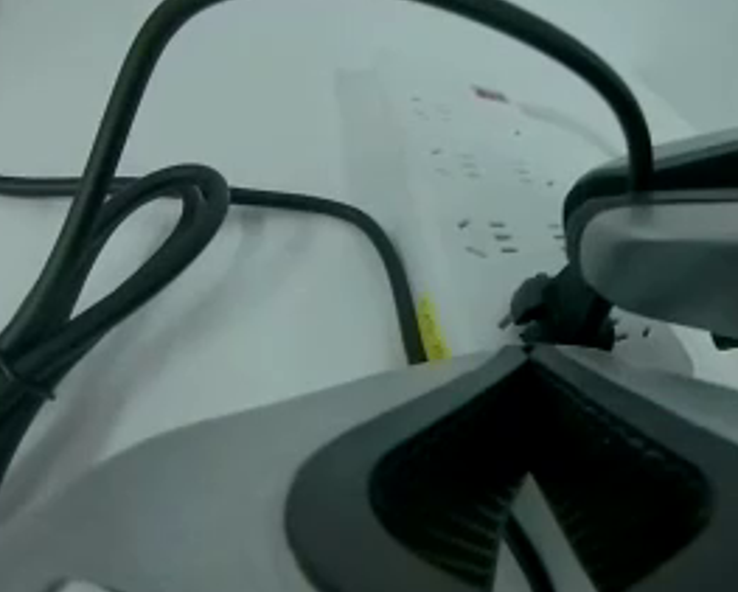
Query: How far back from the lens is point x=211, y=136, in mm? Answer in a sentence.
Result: The distance from the camera to point x=211, y=136 is 193 mm.
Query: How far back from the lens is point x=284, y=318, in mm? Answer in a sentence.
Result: The distance from the camera to point x=284, y=318 is 154 mm.
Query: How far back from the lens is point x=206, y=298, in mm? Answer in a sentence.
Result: The distance from the camera to point x=206, y=298 is 151 mm.
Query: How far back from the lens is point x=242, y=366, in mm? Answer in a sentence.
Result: The distance from the camera to point x=242, y=366 is 142 mm.
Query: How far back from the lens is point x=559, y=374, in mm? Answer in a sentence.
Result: The distance from the camera to point x=559, y=374 is 95 mm.
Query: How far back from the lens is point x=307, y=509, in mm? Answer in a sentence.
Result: The distance from the camera to point x=307, y=509 is 66 mm.
